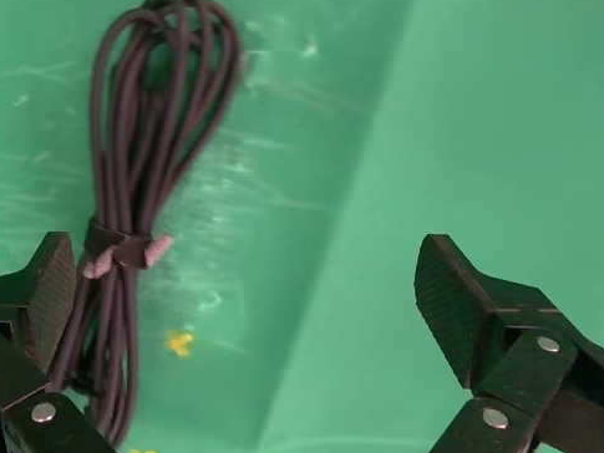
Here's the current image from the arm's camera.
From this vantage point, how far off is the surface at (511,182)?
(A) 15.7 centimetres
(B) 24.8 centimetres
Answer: (B) 24.8 centimetres
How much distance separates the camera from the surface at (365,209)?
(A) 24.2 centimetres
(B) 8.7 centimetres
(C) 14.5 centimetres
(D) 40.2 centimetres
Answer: (A) 24.2 centimetres
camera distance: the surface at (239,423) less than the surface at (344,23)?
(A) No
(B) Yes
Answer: (A) No
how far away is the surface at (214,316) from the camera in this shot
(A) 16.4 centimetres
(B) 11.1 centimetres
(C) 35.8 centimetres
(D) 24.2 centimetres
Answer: (D) 24.2 centimetres
